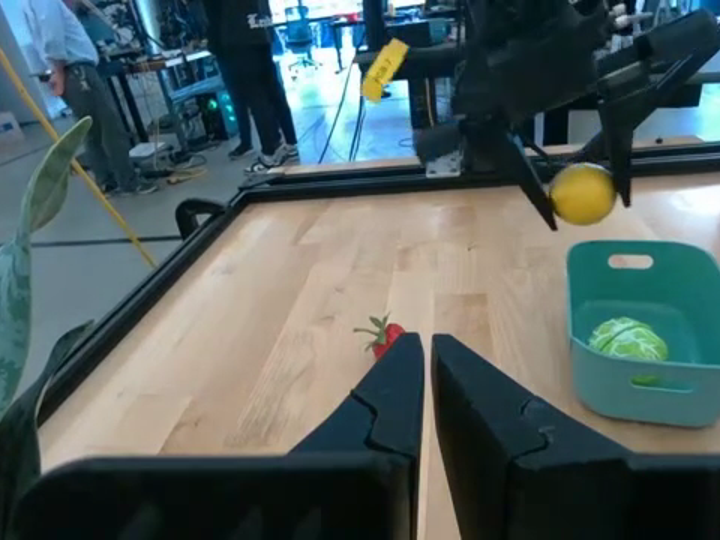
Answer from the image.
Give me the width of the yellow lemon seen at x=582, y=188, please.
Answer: about 4.1 centimeters
